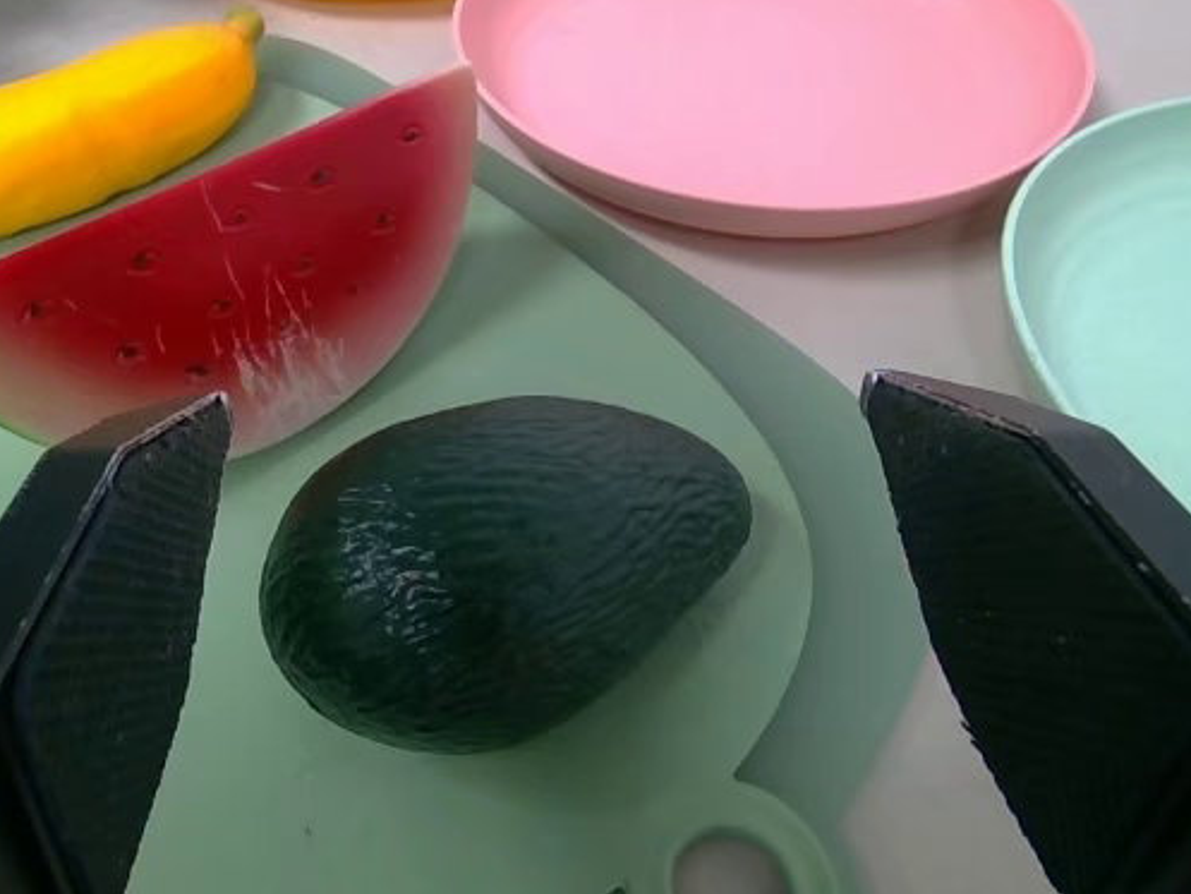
Prompt: The avocado width?
Response: Around 0.072 m

Prompt: Depth of the avocado from the viewer?
Response: Around 0.136 m

